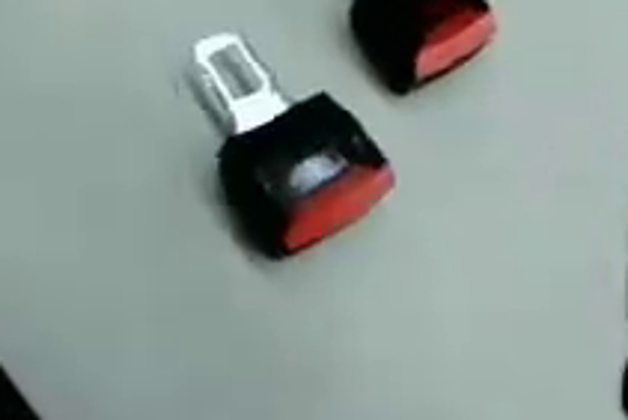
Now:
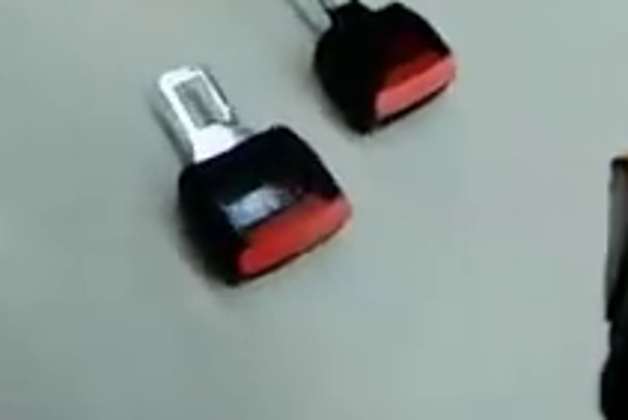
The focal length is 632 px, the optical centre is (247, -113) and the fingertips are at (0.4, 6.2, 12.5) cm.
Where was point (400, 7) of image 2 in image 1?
out of view
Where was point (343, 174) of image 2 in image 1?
[386, 140]
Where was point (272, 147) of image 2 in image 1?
[313, 116]
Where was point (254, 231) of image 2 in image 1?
[297, 204]
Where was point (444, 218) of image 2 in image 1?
[486, 183]
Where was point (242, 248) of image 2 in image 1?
[286, 223]
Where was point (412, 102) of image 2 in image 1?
[451, 61]
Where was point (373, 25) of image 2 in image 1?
out of view
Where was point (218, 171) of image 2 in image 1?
[259, 143]
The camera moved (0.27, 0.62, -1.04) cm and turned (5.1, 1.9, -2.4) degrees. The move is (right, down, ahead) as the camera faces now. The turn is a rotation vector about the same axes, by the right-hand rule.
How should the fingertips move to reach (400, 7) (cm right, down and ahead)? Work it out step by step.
In image 1: out of view, so can't triangulate
Depth by eye ≈ 27.2 cm
Right of the camera ≈ 6.8 cm
Down from the camera ≈ 5.3 cm
From the fingertips = (right, down, depth) − fingertips = (6.8, 5.3, 27.2) − (0.4, 6.2, 12.5) = (6.4, -0.9, 14.7) cm
Is that point where the fingertips would close? no
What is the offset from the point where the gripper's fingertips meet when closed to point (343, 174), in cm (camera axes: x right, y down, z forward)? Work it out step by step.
In image 1: (386, 140)
Lens distortion: too large to triangulate
Depth by eye ≈ 23.1 cm
Right of the camera ≈ 3.8 cm
Down from the camera ≈ 11.4 cm
From the fingertips = (right, down, depth) − fingertips = (3.8, 11.4, 23.1) − (0.4, 6.2, 12.5) = (3.4, 5.2, 10.6) cm
Is that point where the fingertips would close? no
